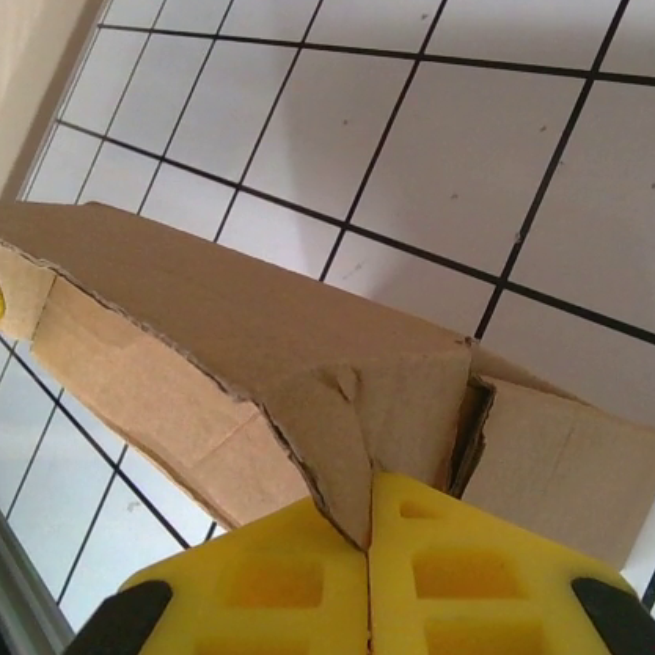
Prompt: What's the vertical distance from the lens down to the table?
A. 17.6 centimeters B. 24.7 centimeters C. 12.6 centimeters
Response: B

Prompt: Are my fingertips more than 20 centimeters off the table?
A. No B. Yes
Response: A

